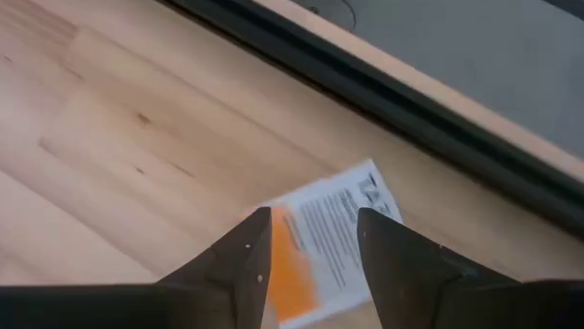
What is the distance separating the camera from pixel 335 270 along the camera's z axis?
0.164 m

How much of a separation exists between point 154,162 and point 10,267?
9.4 cm

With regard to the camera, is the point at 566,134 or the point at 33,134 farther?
the point at 566,134

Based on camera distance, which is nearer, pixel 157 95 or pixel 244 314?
pixel 244 314

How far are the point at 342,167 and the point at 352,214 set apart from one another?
0.026m

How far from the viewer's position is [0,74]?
0.600 feet

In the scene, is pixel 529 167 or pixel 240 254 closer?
pixel 240 254

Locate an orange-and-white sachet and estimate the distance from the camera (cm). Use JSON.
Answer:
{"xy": [320, 245], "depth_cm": 16.5}

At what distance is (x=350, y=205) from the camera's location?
168 millimetres

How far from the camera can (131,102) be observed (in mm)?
180

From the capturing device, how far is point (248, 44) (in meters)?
0.184

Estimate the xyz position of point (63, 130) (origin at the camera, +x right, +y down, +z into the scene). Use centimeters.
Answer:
(-13.1, -2.0, 17.7)

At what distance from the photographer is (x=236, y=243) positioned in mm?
75

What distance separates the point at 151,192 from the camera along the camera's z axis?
0.563 ft

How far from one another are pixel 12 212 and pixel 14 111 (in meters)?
0.058

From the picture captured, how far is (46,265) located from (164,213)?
6.9 centimetres

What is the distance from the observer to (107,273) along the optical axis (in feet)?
0.541

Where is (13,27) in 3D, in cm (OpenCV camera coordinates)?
(-16.9, -8.3, 18.8)
